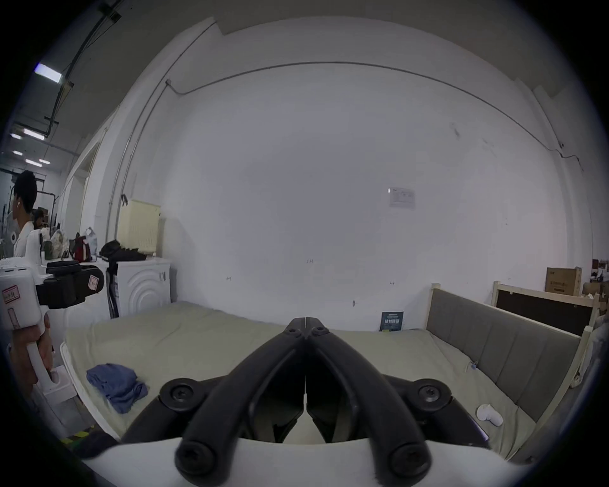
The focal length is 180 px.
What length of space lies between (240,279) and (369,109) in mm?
1858

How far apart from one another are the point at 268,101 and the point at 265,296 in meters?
1.835

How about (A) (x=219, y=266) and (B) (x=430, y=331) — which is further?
(A) (x=219, y=266)

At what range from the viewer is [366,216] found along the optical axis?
1.241m

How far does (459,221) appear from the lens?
1122mm

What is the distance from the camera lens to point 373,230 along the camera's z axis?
122.7 cm

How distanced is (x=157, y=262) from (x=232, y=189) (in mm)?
895

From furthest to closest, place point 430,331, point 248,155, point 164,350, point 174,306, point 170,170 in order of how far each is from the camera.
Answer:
point 170,170 → point 248,155 → point 174,306 → point 430,331 → point 164,350

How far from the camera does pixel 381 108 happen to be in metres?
1.257

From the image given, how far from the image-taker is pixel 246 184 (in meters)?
1.384

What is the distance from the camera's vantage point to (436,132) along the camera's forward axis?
1.178 meters

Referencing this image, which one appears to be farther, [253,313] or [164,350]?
[253,313]

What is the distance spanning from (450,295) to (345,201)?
958 millimetres

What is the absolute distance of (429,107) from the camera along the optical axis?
118.8 cm

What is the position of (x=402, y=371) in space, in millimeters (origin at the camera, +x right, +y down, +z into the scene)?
(434, 568, 591)

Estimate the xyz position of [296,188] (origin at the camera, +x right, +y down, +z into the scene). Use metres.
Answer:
(-0.062, -0.420, 1.322)

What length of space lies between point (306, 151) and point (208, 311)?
1.474 m

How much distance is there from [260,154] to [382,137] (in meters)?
1.043

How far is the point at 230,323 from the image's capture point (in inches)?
42.08

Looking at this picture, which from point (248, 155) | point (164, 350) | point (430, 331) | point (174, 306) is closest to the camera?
point (164, 350)

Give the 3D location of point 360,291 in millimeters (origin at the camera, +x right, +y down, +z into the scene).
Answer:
(399, 338, 1212)

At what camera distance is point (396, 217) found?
1.207 m

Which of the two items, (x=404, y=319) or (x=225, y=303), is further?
(x=225, y=303)
